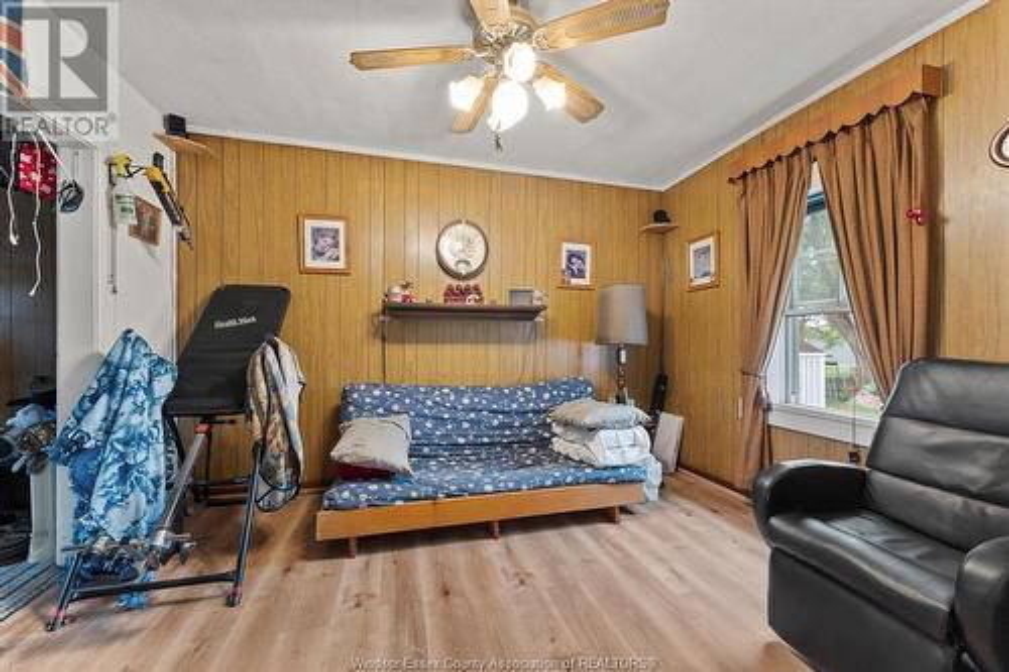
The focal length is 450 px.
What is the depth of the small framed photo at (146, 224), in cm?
251.2
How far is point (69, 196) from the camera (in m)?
2.018
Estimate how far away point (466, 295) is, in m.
3.342
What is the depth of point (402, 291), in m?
3.142
